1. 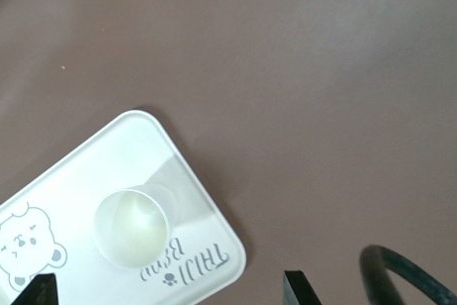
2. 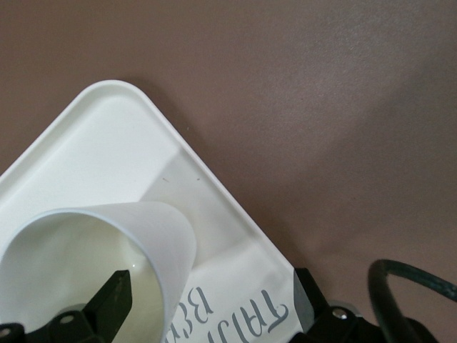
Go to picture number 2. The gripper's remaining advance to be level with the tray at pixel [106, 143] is 3.8 centimeters.
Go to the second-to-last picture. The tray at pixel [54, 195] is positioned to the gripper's left.
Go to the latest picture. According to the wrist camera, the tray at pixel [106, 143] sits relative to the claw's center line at 7.6 centimeters up.
